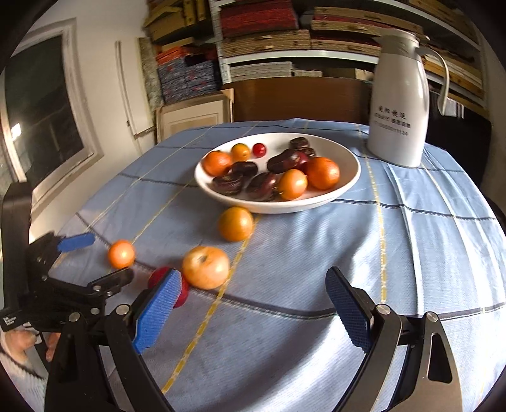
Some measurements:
- Planning a pinch grasp: is the small orange fruit at (236, 221) narrower than the 1.8 centimetres finger gap? Return a boolean.
- false
- Which object has the greater depth, the small orange fruit at (236, 221) or the tall white thermos jug?
- the tall white thermos jug
- How far back from the lens is the white oval ceramic bowl, in cm?
- 38.3 centimetres
- What distance is there between the white oval ceramic bowl at (276, 142) and the tall white thermos jug at (399, 103), in cm?
- 27.3 centimetres
